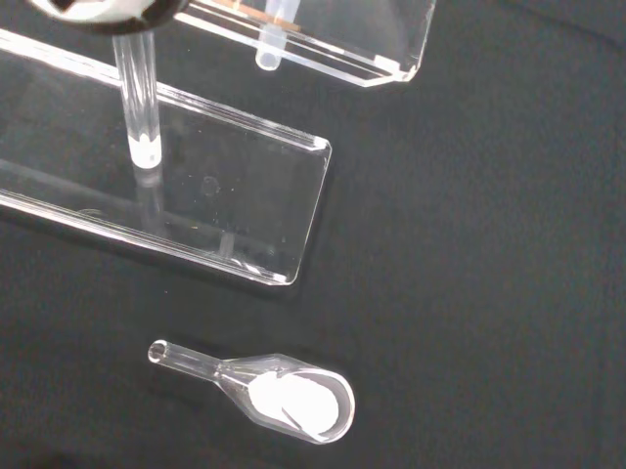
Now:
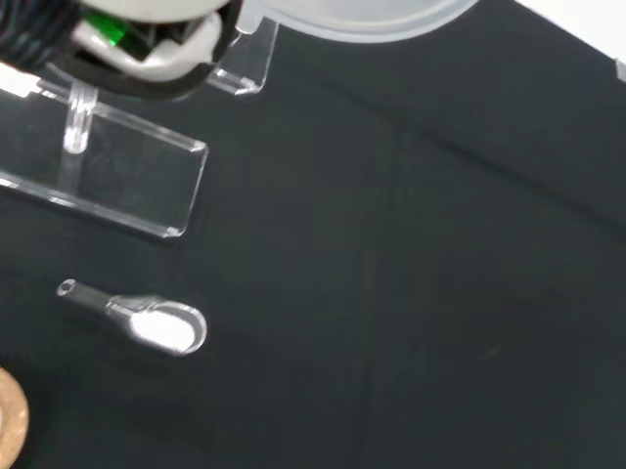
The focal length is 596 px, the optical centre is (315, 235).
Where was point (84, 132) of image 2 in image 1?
[155, 141]
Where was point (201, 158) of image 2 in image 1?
[323, 162]
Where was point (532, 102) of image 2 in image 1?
out of view
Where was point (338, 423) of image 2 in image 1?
out of view
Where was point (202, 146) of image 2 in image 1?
[325, 142]
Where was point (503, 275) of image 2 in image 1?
out of view
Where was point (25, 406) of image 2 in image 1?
out of view
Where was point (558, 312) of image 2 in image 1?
out of view
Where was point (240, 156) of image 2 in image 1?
[376, 154]
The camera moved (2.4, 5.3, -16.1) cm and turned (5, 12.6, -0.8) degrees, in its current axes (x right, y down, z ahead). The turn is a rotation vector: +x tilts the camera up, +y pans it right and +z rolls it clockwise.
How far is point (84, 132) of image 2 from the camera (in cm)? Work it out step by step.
In image 1: (155, 141)
Lens distortion: small
Corrected for the turn = (155, 141) rotated by (-5, -12.6, 0.8) degrees = (7, 185)
Disparity in x = 7 − 84 = -77 px
Pixels from centre = 7 − 315 = -308 px
Depth = (focal length × move right − pixels from centre × move ahead) ÷ disparity = (596 × 2.4 − (-308) × (-16.1)) ÷ (-77) = (1430.4 − 4958.8) ÷ (-77) = -3528.4 ÷ (-77) = 45.8 cm
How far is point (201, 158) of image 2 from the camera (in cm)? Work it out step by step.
In image 1: (323, 162)
Lens distortion: small
Corrected for the turn = (323, 162) rotated by (-5, -12.6, 0.8) degrees = (191, 213)
Disparity in y = 213 − 158 = 55 px
Pixels from centre = 213 − 235 = -22 px
Depth = (focal length × move down − pixels from centre × move ahead) ÷ disparity = (596 × 5.3 − (-22) × (-16.1)) ÷ 55 = (3158.8 − 354.2) ÷ 55 = 2804.6 ÷ 55 = 51.0 cm
